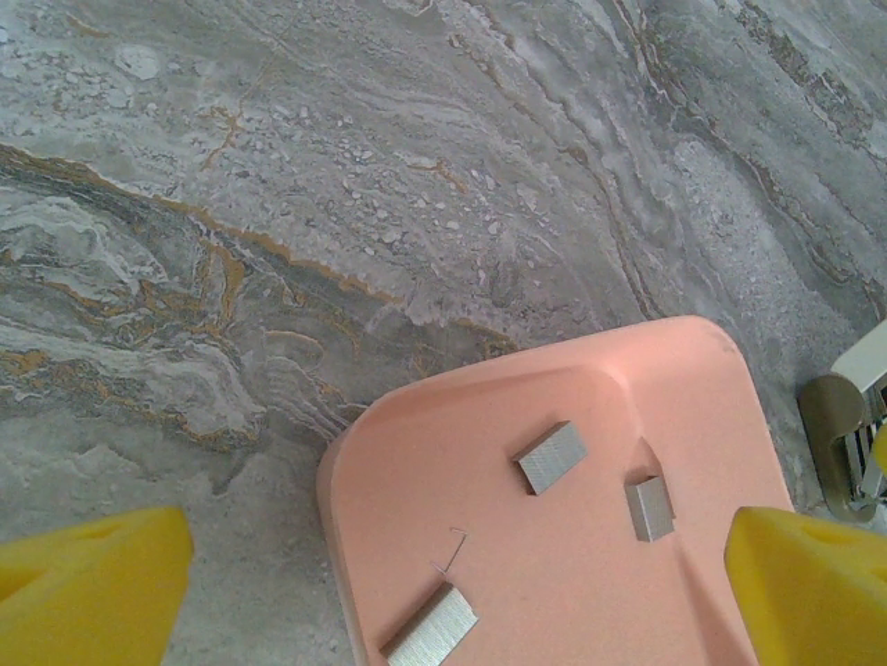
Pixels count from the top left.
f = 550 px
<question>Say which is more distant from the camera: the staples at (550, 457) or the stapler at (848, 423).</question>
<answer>the stapler</answer>
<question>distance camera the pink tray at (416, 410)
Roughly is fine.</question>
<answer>16cm</answer>
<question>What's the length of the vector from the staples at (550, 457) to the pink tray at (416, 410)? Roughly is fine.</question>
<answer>5cm</answer>
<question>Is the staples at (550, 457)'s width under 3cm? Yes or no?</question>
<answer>yes</answer>
